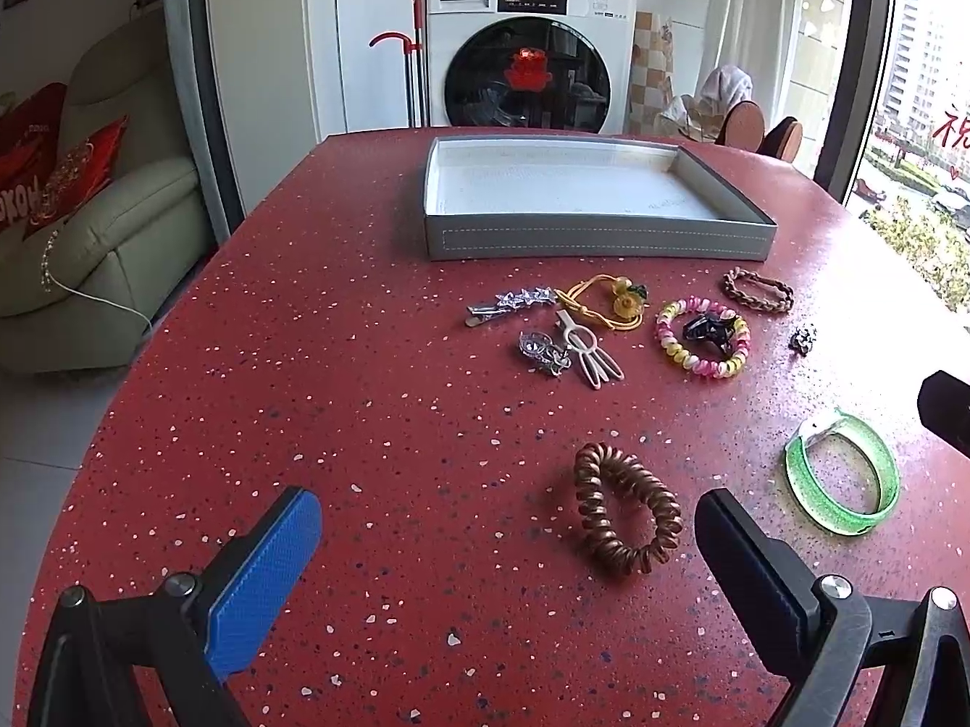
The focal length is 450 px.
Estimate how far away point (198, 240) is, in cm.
104.0
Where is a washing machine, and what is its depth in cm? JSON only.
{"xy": [527, 47], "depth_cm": 105.0}
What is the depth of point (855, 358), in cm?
25.6
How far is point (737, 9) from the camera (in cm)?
85.2
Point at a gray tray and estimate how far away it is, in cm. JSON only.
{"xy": [498, 194], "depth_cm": 39.9}
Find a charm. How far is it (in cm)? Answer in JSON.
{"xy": [550, 358], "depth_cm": 24.0}
